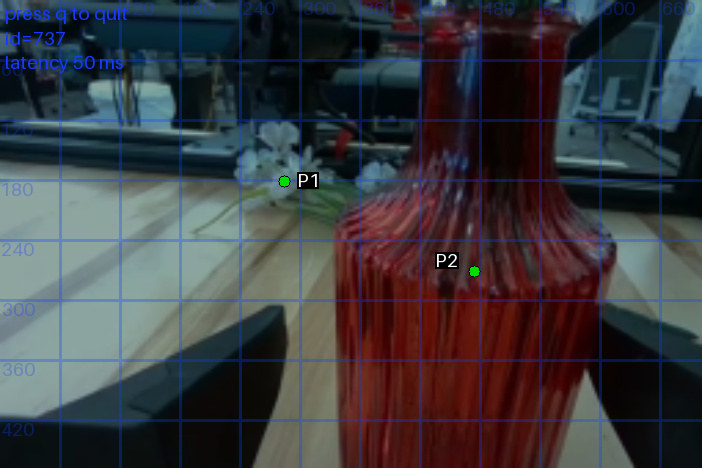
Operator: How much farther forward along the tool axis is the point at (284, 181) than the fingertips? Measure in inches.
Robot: approx. 7.3 inches
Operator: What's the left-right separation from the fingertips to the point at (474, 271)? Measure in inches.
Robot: right by 0.1 inches
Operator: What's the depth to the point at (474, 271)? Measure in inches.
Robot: approx. 2.8 inches
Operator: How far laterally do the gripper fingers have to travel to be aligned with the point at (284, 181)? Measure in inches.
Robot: left by 3.3 inches
